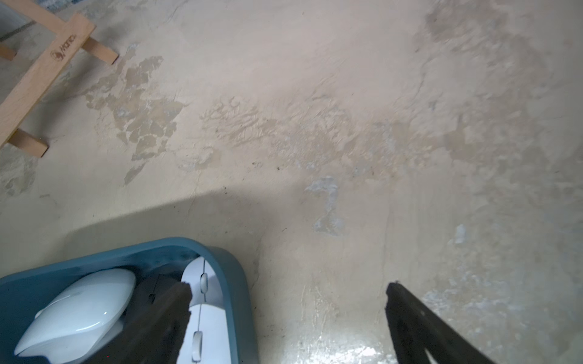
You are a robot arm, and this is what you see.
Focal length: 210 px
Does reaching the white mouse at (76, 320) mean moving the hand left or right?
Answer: Left
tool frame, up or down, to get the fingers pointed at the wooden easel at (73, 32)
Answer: Up
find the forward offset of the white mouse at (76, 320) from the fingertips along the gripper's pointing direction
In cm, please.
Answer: 3.7 centimeters
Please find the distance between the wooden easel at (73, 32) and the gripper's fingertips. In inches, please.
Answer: 14.9 inches
